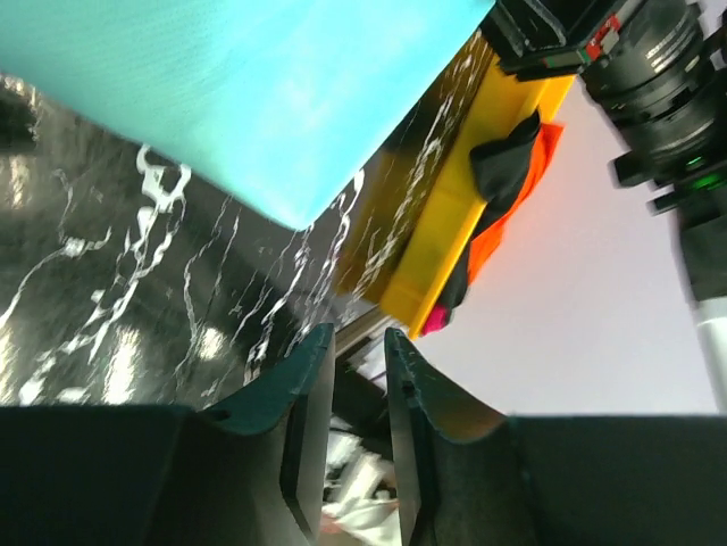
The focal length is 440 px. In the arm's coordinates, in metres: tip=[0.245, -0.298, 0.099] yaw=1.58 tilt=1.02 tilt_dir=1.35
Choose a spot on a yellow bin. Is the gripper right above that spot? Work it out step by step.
Yellow bin: at (506, 101)
Where the gripper would land: (167, 216)
Offset right in the image ≈ 0.340 m
Offset up in the image ≈ -0.159 m, ignoring height (the point only appears above the landing spot because of the viewpoint)
Image right, in the arm's axes = (cos(yaw), sin(yaw)) = (cos(1.58), sin(1.58)) = (-0.009, 1.000)
Image up, in the arm's axes = (-sin(yaw), cos(yaw)) = (-1.000, -0.009)
Move = offset right * image right + offset up * image up = 0.340 * (-0.009, 1.000) + (-0.159) * (-1.000, -0.009) = (0.156, 0.341) m
Target = tip + move = (0.245, -0.298) + (0.156, 0.341) = (0.401, 0.043) m
Distance to move = sqrt(0.156^2 + 0.341^2) = 0.375 m
Lined up (within 0.02 m)? 0.375 >= 0.02, so no
